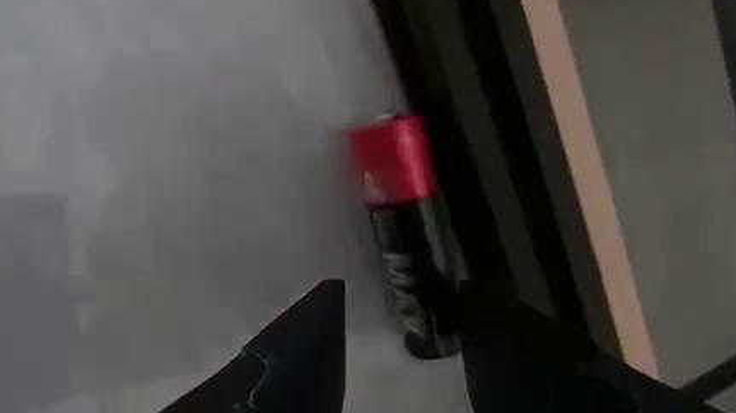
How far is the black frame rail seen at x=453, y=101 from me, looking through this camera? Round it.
4 inches.
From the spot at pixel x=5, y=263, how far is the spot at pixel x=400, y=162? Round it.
3 inches.
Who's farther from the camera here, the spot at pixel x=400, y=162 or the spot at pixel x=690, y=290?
The spot at pixel x=690, y=290.
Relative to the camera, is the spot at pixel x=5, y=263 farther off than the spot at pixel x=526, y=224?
Nope.
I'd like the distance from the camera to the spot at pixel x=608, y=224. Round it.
5 inches.
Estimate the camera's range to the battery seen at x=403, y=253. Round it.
4 inches.
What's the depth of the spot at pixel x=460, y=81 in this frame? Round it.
4 inches.
